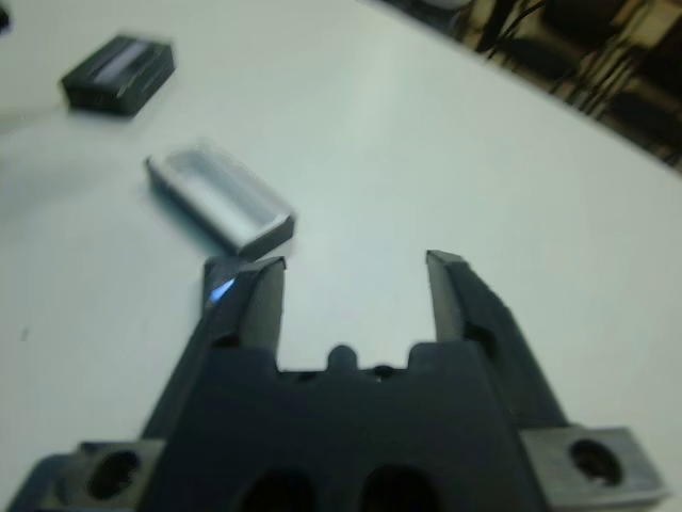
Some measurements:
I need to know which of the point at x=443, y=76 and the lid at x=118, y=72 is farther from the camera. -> The point at x=443, y=76, by depth.
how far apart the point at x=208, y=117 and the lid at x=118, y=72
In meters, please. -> About 0.087 m.
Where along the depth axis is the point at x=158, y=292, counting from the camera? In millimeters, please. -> It's about 197 mm away.
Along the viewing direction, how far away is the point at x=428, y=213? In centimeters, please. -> 31.0 cm from the camera.
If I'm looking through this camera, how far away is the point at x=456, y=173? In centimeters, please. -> The depth is 37.0 cm.
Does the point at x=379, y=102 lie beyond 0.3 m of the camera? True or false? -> True.
